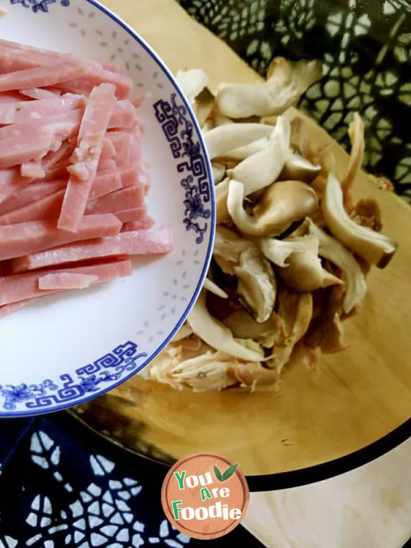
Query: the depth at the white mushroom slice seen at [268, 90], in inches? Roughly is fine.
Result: 12 in
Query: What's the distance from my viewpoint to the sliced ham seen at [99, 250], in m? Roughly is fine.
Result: 0.28 m
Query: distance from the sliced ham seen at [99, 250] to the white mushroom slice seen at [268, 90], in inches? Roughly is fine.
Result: 4 in
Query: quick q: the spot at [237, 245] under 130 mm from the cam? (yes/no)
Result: no
